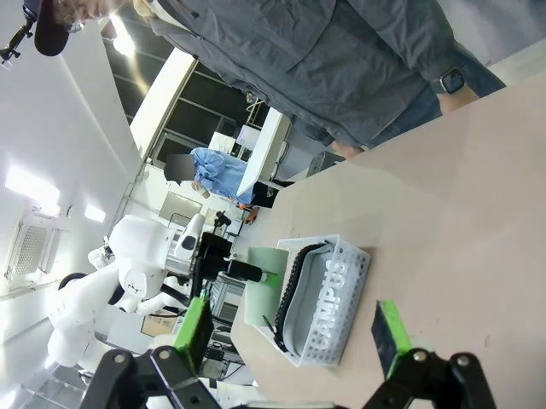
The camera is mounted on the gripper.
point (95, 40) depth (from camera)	2.58 m
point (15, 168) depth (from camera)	2.07 m
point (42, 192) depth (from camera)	2.68 m
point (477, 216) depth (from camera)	0.30 m
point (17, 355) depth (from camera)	2.67 m
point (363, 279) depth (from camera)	0.46 m
